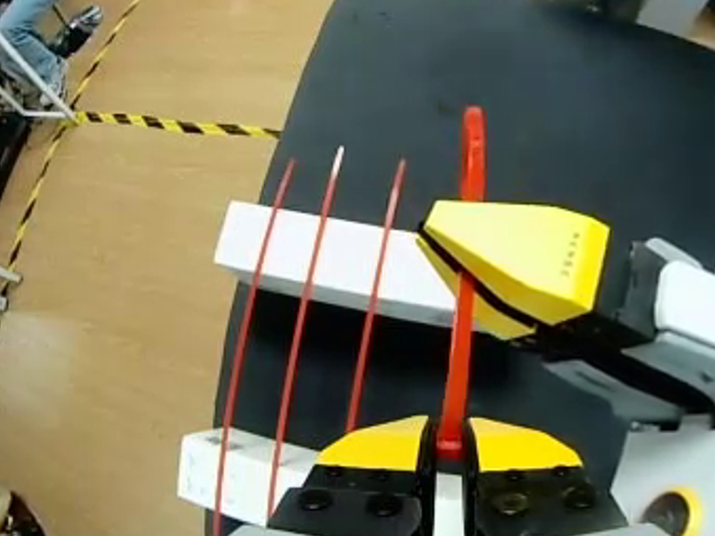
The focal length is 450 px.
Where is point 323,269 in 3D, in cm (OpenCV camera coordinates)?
(-2.9, 0.1, 38.8)

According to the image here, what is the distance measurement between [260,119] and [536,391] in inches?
52.64

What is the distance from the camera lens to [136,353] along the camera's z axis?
1322 millimetres

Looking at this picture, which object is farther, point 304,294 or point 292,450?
point 292,450

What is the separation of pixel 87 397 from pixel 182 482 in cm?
127.2

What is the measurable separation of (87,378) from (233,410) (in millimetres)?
1201

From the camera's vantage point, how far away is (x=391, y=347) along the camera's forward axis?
1.559ft

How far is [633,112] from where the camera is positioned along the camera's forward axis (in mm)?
508

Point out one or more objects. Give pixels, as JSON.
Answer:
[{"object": "thin red strap", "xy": [471, 161]}]

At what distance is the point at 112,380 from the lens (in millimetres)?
1310

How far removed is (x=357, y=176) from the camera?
529 mm

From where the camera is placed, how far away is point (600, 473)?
0.403 metres

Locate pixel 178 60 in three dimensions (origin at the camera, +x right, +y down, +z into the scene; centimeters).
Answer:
(-79.5, -82.9, 162.7)

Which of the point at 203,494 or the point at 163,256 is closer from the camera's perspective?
the point at 203,494

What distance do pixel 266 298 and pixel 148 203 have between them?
1174mm

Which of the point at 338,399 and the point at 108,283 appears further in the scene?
the point at 108,283

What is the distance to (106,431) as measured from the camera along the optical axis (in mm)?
1272

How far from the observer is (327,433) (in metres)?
0.460
